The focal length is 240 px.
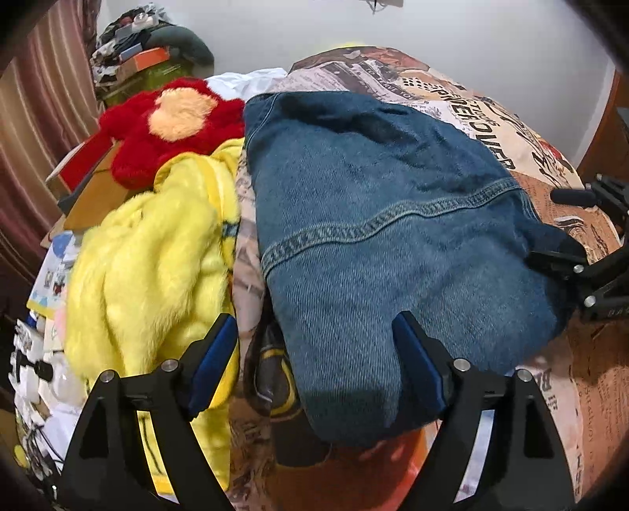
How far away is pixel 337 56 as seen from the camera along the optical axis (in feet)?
1.576

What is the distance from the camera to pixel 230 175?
0.229 m

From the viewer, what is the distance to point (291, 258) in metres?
0.134

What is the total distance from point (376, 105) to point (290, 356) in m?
0.205

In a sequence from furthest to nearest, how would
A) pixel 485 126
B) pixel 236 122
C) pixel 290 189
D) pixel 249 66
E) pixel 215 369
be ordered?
1. pixel 249 66
2. pixel 236 122
3. pixel 485 126
4. pixel 290 189
5. pixel 215 369

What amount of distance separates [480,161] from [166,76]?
4.852ft

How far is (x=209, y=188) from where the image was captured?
19.9 cm

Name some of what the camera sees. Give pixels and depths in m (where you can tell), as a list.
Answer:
- red plush toy (173,126): 0.297 m
- blue denim garment (393,244): 0.133 m
- striped curtain (35,138)
- fluffy yellow blanket (157,267): 0.124 m
- newspaper-print cover (433,90): 0.418 m

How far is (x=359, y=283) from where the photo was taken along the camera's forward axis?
0.120 m

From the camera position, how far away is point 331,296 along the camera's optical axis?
0.387 feet

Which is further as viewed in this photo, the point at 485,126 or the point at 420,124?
the point at 485,126

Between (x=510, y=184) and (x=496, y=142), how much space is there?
0.208 m

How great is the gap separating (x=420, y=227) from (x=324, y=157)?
87 millimetres

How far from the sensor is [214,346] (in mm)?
83

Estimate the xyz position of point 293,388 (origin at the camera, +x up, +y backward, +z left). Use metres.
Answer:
(-0.096, -0.150, 0.016)

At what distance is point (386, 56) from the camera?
490mm

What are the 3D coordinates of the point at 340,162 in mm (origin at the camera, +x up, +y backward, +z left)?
(68, -171, -19)

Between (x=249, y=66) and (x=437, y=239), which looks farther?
(x=249, y=66)
